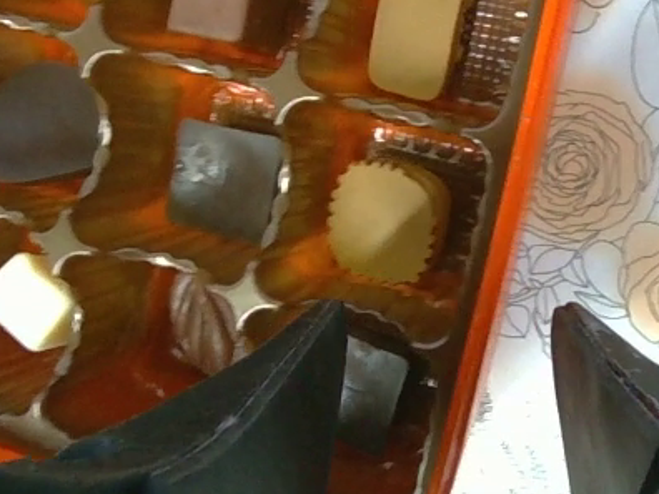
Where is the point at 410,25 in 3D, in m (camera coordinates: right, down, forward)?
(0.018, -0.048, 0.154)

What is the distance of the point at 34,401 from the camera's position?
0.598 feet

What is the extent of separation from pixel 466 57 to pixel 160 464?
0.391ft

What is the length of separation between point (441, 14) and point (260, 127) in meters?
0.052

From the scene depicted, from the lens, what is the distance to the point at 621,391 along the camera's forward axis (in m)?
0.089

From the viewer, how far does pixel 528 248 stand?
178 millimetres

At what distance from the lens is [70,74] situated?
0.189m

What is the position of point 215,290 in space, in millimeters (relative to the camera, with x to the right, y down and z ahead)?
(-24, 9, 165)

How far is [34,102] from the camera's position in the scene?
0.188m

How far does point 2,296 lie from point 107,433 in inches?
4.51

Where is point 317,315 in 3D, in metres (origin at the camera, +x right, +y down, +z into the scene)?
(-0.002, 0.012, 0.134)

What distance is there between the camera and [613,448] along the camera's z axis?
8.5 cm

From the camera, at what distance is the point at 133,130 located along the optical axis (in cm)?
17.5

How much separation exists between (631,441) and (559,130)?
4.30 inches

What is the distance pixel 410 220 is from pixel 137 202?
0.066m

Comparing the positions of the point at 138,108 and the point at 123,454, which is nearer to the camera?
the point at 123,454

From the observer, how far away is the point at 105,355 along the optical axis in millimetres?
191

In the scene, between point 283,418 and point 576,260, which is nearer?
point 283,418

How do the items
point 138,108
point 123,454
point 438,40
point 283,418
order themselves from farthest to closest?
point 138,108, point 438,40, point 283,418, point 123,454

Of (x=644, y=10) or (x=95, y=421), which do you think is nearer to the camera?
(x=644, y=10)

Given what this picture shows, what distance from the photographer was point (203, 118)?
0.182 metres

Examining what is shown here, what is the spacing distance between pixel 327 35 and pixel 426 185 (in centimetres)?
4.0

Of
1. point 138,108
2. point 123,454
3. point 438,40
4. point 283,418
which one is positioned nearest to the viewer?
point 123,454
